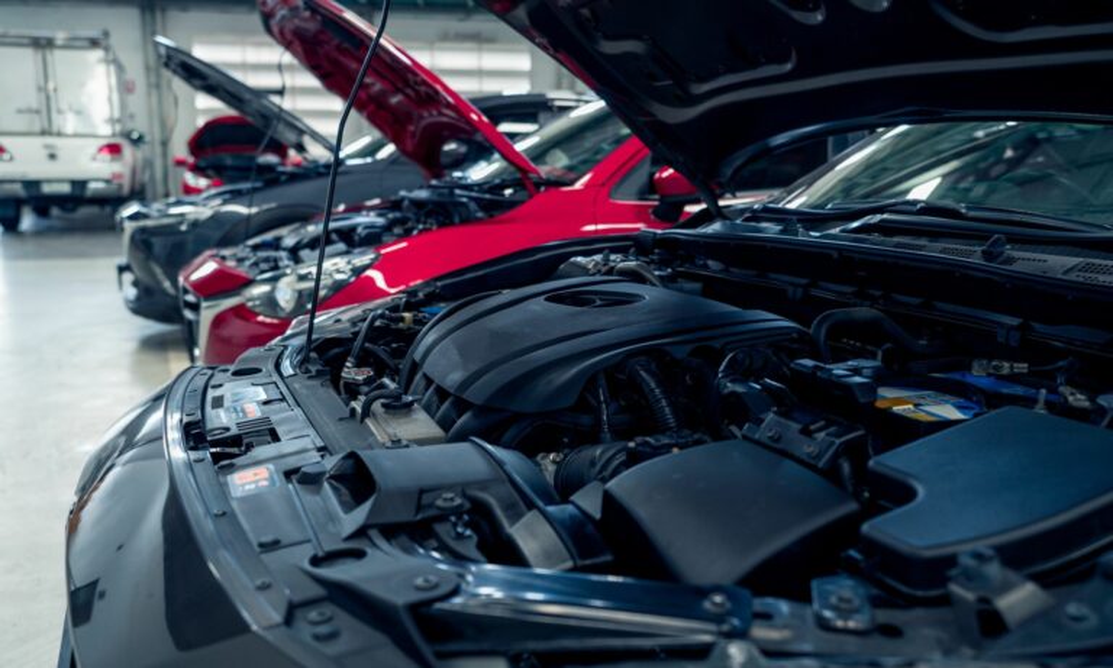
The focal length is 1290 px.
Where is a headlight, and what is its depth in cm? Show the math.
Pixel: (302, 286)
Edge pixels: (248, 306), (377, 258)
Span in pixels = sqrt((377 - 248)^2 + (306 - 258)^2) = 138 px
Physical span ≈ 37.3 cm
Depth = focal length * physical span / span in pixels = 1290 * 37.3 / 138 = 348.7 cm
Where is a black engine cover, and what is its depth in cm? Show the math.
Pixel: (573, 338)
Edge pixels: (413, 358), (793, 323)
Span in pixels = sqrt((793 - 413)^2 + (358 - 323)^2) = 382 px
Physical span ≈ 66.7 cm
Depth = focal length * physical span / span in pixels = 1290 * 66.7 / 382 = 225.2 cm
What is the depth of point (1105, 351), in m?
2.101
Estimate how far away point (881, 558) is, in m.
1.815
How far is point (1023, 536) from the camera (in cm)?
179.0
